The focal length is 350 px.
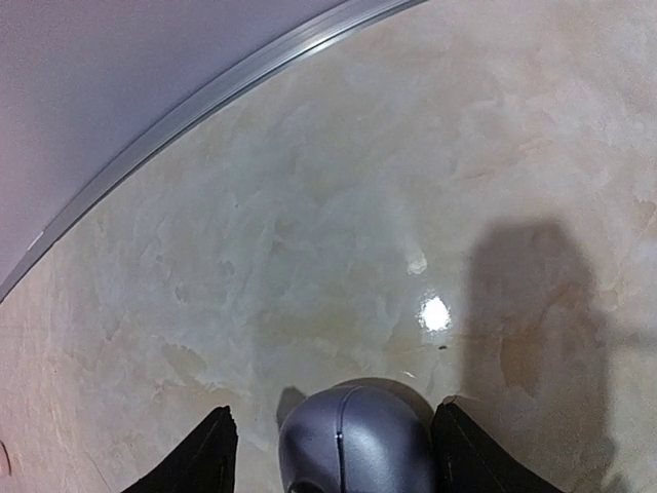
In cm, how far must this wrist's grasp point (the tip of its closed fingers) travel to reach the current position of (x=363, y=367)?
2.3

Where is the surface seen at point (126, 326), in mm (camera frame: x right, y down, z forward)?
(-108, 43, 161)

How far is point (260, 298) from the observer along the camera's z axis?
13.0 cm

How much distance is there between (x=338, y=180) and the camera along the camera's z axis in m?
0.126

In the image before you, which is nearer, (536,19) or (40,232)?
(536,19)

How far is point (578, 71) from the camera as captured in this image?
9.5 cm

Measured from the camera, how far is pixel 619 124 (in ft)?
0.286

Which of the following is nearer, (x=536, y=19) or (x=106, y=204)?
(x=536, y=19)

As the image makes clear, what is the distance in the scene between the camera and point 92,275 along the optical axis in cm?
18.3

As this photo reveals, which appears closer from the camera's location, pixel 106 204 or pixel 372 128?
pixel 372 128

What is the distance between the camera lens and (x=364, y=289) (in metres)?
0.115

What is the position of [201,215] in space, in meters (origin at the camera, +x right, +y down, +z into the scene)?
(-0.058, -0.014, 0.150)

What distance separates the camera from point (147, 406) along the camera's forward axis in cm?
14.7

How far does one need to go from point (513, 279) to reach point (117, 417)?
20.5cm

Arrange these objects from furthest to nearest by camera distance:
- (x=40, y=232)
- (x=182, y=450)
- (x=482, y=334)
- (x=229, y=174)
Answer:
(x=40, y=232) > (x=229, y=174) > (x=482, y=334) > (x=182, y=450)

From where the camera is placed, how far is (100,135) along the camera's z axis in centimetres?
19.1

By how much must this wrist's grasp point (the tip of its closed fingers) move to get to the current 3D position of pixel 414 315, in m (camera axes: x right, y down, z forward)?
(0.025, -0.031, 0.014)

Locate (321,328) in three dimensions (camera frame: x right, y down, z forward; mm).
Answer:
(-3, 28, 118)

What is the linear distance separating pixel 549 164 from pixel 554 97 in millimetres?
27

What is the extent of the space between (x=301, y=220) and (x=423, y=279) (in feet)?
0.163

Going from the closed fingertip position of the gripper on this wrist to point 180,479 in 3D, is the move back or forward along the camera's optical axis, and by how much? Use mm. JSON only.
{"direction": "back", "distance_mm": 37}

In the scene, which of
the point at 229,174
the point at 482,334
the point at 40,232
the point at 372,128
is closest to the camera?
the point at 482,334

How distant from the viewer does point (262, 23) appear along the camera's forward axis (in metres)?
0.159

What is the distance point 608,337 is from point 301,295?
105 mm

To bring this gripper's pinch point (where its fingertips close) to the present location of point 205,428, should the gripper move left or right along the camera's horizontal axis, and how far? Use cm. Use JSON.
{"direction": "left", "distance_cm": 3.3}

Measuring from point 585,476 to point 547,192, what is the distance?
0.093 meters

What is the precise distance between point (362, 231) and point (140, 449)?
0.162 m
